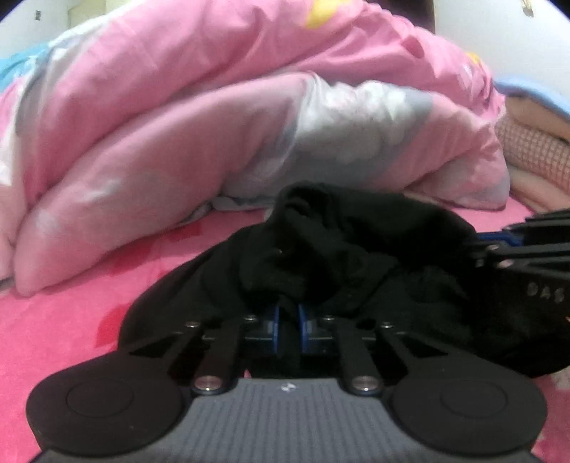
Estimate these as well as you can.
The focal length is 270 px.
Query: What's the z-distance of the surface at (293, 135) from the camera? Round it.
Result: Estimated at 9 inches.
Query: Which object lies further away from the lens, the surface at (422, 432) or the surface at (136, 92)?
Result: The surface at (136, 92) is further.
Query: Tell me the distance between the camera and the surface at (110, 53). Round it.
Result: About 6 inches from the camera.
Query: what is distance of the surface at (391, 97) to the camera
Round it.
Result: 9 inches, roughly.
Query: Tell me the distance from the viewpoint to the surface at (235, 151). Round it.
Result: 9 inches.
